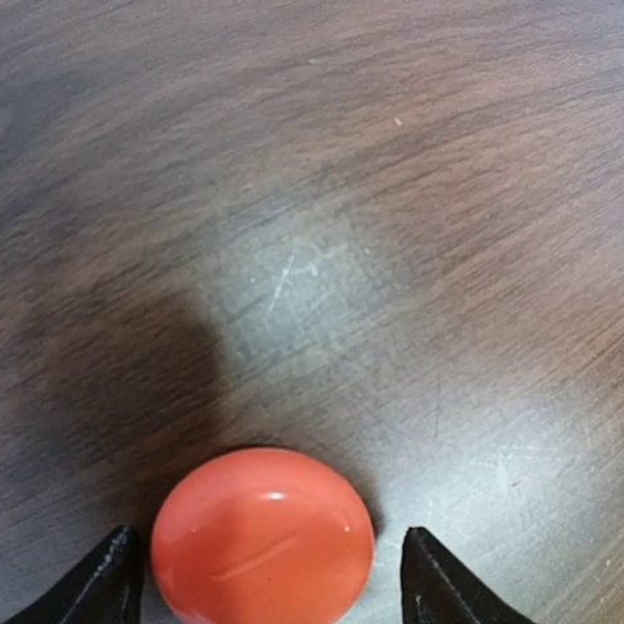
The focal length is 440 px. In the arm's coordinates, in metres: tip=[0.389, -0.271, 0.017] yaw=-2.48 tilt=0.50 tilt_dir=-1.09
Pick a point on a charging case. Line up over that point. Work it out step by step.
Charging case: pixel (263, 536)
Where the gripper would land: (272, 551)
Offset right in the image: about -0.003 m
Offset up in the image: about 0.009 m
Image right, in the arm's axes = (cos(yaw), sin(yaw)) = (cos(-2.48), sin(-2.48)) = (-0.789, -0.614)
Image up, in the arm's axes = (-sin(yaw), cos(yaw)) = (0.614, -0.789)
Move = offset right * image right + offset up * image up = -0.003 * (-0.789, -0.614) + 0.009 * (0.614, -0.789) = (0.008, -0.005) m
Goal = tip + move = (0.389, -0.271) + (0.008, -0.005) = (0.397, -0.276) m
Length of the move = sqrt(0.008^2 + (-0.005)^2) = 0.009 m
Lined up to begin with (within 0.02 m)? 0.009 < 0.02, so yes
